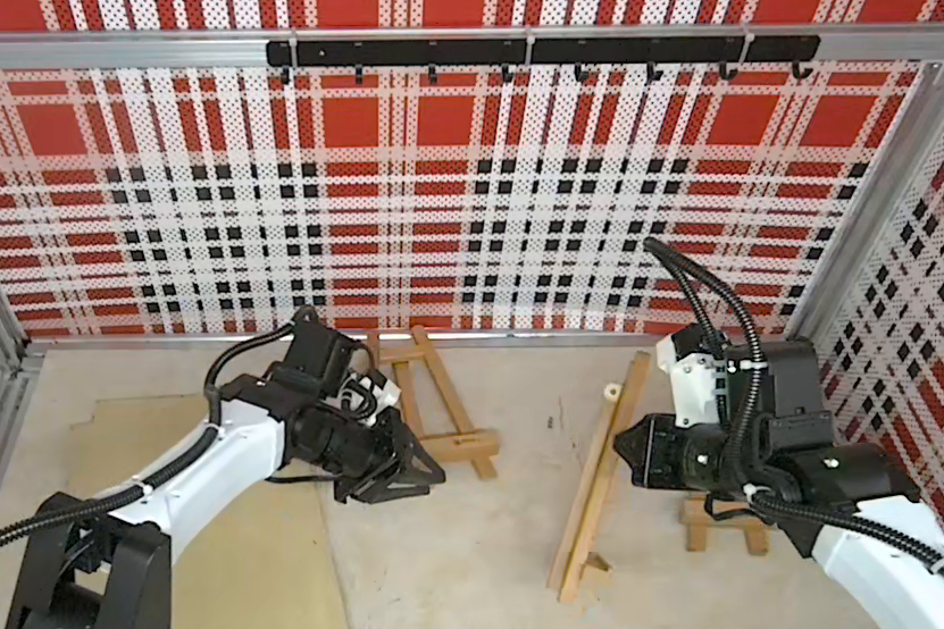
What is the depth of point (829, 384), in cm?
121.4
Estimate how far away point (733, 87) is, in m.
0.977
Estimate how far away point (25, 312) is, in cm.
122.8
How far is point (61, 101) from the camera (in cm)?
97.7
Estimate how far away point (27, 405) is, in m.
1.179
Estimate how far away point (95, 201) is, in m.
1.093
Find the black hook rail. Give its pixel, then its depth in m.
(357, 50), 0.898 m
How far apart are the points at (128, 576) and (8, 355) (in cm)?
85.0
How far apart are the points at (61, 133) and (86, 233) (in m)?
0.153
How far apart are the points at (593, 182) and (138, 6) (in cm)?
58.9
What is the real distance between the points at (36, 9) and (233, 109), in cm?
22.9
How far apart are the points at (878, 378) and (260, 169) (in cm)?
85.9
